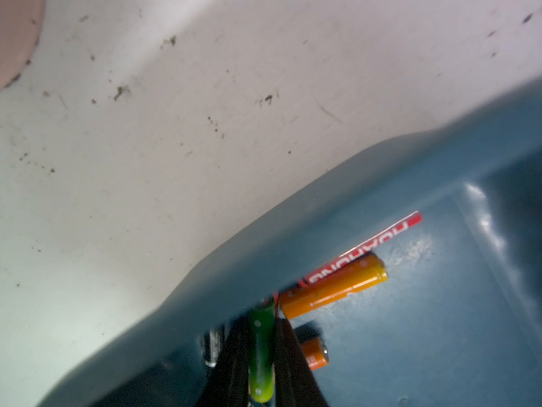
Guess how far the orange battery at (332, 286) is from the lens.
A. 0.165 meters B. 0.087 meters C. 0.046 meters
B
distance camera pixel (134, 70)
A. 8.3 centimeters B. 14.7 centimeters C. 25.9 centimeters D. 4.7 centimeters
A
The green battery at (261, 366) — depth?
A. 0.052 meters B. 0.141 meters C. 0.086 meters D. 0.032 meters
C
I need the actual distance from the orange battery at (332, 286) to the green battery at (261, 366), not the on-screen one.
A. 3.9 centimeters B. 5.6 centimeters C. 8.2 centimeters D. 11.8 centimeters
A
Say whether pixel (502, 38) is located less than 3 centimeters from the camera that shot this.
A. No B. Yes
A
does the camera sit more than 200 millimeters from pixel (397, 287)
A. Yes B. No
B
